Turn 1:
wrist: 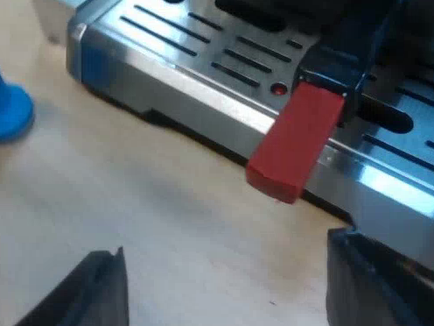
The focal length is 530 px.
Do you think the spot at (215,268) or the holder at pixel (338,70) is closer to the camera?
The holder at pixel (338,70) is closest.

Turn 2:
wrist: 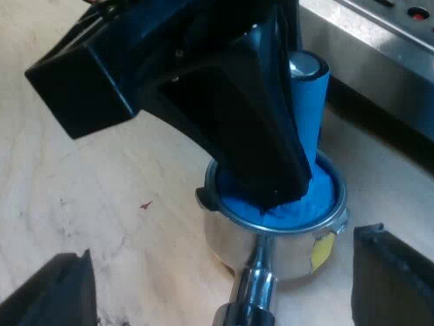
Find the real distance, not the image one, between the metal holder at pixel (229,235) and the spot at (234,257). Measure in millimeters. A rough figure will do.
It comes to 13 millimeters.

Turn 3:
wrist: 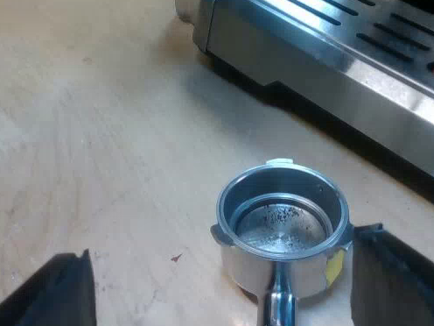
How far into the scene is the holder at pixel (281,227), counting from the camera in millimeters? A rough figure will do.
260 millimeters.

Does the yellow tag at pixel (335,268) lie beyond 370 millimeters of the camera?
No

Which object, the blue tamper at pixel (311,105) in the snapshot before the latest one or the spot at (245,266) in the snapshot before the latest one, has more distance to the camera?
That would be the spot at (245,266) in the snapshot before the latest one.

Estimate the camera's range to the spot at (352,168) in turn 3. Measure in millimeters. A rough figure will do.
It's 311 millimeters away.

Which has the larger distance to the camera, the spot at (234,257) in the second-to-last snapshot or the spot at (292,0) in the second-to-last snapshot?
That would be the spot at (234,257) in the second-to-last snapshot.

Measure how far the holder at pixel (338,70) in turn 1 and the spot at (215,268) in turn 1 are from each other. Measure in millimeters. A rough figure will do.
~167 millimeters

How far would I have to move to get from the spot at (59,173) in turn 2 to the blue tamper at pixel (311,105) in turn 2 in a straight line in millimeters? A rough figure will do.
Somewhere around 147 millimeters.

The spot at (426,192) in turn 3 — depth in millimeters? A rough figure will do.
The spot at (426,192) in turn 3 sits about 298 millimeters away.

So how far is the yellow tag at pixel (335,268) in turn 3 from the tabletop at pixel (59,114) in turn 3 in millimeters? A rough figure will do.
Roughly 209 millimeters in a straight line.

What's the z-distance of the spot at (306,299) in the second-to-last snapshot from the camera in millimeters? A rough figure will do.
Roughly 234 millimeters from the viewpoint.

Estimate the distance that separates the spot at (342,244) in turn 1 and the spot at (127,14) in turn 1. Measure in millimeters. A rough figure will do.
Approximately 310 millimeters.

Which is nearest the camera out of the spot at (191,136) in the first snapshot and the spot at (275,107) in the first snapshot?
Pretty sure it's the spot at (275,107) in the first snapshot.

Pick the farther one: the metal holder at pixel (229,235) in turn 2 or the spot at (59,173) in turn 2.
Farther: the spot at (59,173) in turn 2

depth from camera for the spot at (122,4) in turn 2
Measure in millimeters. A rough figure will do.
It's about 154 millimeters away.

